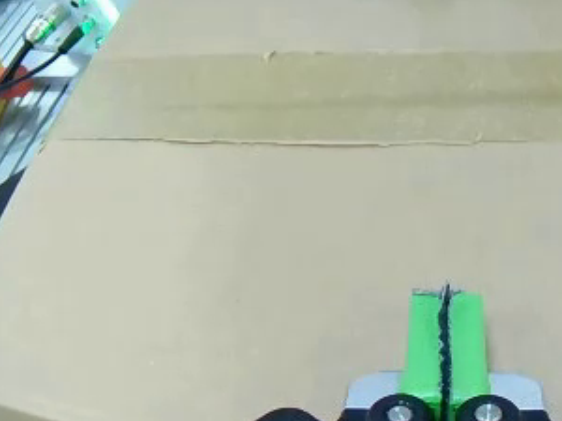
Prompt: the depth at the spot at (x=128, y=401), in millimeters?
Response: 176 millimeters

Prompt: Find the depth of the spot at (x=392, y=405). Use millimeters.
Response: 106 millimeters

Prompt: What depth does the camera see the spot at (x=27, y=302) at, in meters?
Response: 0.21 meters

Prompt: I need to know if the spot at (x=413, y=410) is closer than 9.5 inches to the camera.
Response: yes

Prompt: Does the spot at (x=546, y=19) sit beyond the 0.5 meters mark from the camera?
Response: no

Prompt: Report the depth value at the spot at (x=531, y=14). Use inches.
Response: 9 inches

